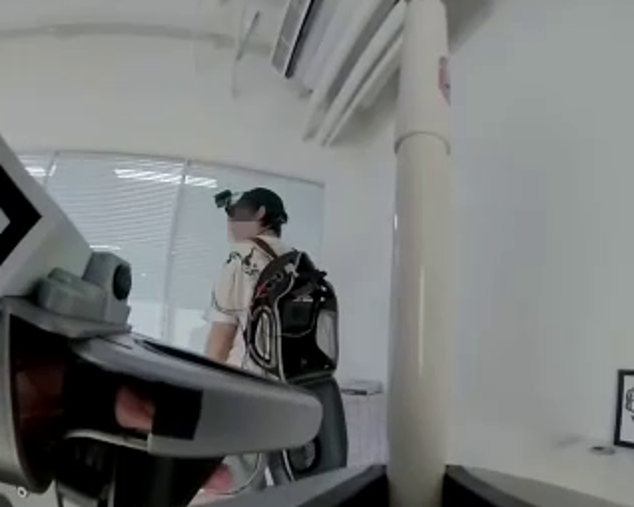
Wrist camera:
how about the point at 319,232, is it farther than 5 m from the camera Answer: no
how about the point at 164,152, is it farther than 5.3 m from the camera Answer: no
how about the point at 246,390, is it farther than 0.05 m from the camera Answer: yes
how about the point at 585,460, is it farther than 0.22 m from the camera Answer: yes
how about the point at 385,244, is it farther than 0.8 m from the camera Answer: yes
